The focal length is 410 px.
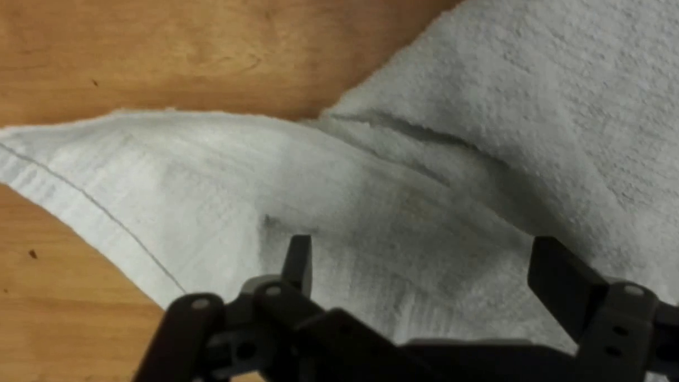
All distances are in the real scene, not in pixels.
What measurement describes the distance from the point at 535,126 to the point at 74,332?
24.3cm

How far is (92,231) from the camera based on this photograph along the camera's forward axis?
0.641ft

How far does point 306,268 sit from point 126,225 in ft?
0.36

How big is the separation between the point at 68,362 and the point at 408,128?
21.6cm

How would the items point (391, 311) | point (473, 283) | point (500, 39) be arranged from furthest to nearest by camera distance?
1. point (391, 311)
2. point (473, 283)
3. point (500, 39)

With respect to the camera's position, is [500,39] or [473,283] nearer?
[500,39]

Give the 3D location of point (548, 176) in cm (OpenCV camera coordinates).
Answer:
(8.1, -0.6, 15.7)

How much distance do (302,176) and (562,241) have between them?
0.362 feet

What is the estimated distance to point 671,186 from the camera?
0.571ft

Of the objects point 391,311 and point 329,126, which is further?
point 391,311

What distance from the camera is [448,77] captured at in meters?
0.16

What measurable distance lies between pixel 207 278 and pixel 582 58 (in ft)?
0.63

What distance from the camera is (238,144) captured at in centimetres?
17.2

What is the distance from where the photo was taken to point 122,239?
0.20m

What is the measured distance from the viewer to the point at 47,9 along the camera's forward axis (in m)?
0.19

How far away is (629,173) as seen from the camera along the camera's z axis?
6.87 inches

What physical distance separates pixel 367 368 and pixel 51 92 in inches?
7.84

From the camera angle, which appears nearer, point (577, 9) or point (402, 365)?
point (402, 365)

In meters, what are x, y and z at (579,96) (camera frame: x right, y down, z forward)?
(0.099, -0.039, 0.168)

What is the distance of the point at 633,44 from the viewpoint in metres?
0.16

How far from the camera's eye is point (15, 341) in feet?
0.72

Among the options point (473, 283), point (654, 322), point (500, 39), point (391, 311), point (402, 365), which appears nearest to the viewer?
point (402, 365)

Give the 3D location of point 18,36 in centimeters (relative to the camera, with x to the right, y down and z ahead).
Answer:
(-14.8, -7.1, 19.1)
